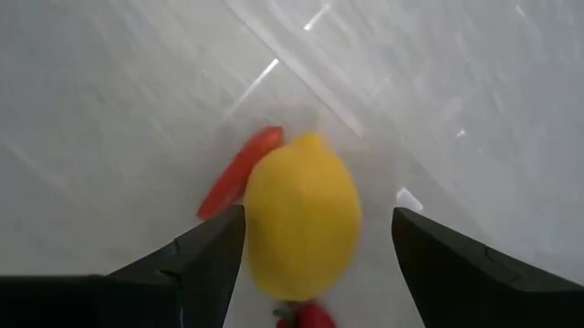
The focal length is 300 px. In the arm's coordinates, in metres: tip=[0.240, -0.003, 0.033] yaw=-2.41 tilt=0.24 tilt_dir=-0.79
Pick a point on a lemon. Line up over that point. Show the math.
Lemon: pixel (301, 214)
Where the gripper would land: (321, 215)
Error right in the image ≈ -0.007 m
Error up in the image ≈ 0.001 m
Image right, in the arm's axes = (cos(yaw), sin(yaw)) = (cos(-2.41), sin(-2.41)) = (-0.744, -0.668)
Image up, in the arm's axes = (-sin(yaw), cos(yaw)) = (0.668, -0.744)
Move = error right · image right + error up · image up = -0.007 · (-0.744, -0.668) + 0.001 · (0.668, -0.744) = (0.006, 0.004) m
Goal = tip + move = (0.240, -0.003) + (0.006, 0.004) = (0.246, 0.001) m
Distance to move = √(0.006² + 0.004²) = 0.007 m
Lined up already (within 0.02 m)? 0.007 < 0.02, so yes
